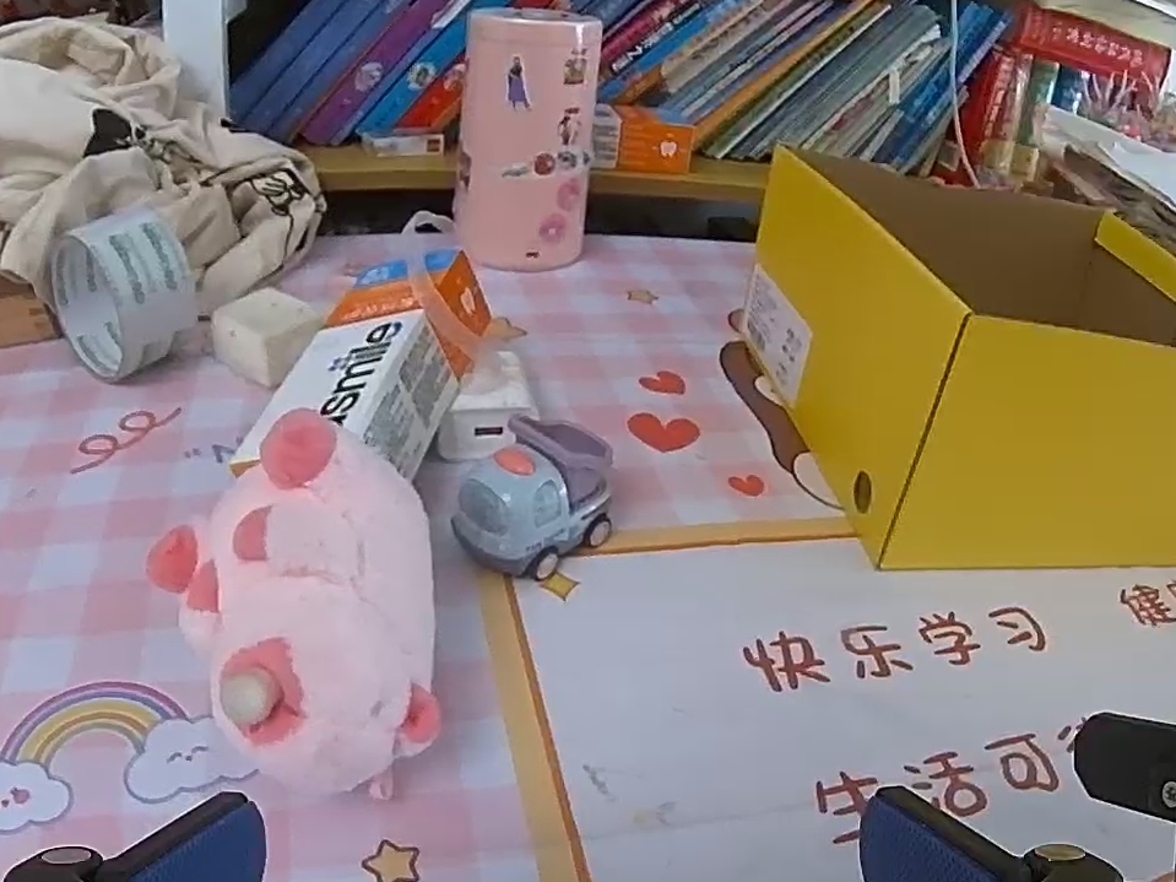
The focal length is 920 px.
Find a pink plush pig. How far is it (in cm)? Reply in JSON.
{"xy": [310, 615], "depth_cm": 23.1}
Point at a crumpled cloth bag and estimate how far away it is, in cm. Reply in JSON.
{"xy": [97, 123], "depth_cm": 42.4}
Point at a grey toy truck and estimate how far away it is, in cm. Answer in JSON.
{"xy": [540, 496], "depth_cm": 32.4}
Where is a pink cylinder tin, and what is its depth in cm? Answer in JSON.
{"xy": [526, 140], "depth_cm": 50.5}
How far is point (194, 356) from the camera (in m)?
0.450
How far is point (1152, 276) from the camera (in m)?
0.442
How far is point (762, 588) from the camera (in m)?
0.351
